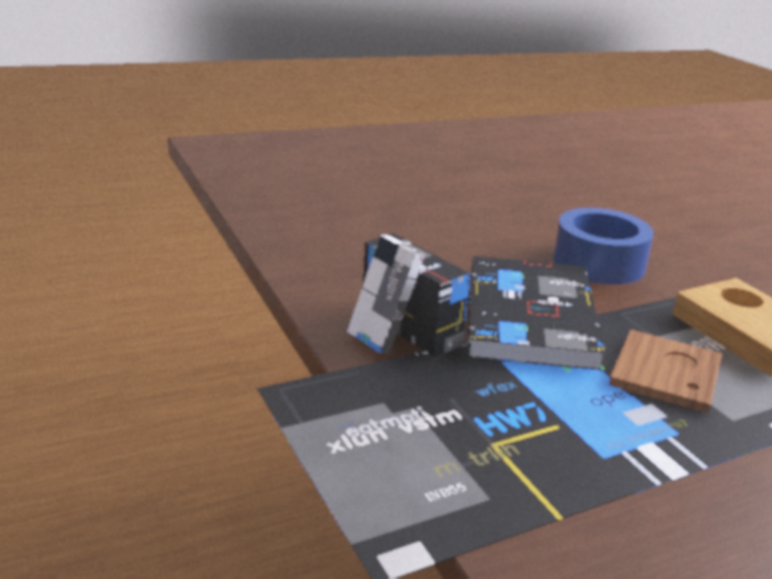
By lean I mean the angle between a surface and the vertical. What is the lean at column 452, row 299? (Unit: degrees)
0 deg

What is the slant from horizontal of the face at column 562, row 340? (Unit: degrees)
2 deg

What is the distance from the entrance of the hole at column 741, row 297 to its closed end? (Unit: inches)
0.6in

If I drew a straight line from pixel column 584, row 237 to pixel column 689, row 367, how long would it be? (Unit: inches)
8.3in

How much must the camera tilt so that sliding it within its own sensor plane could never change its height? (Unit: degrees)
63 deg

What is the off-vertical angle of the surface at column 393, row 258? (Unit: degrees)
21 deg

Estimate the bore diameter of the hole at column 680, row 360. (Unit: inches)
1.2in

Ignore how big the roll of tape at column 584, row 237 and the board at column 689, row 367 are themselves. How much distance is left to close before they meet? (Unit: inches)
4.6in

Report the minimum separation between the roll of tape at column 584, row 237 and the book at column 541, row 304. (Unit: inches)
0.3in

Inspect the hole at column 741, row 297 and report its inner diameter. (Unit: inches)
1.7in

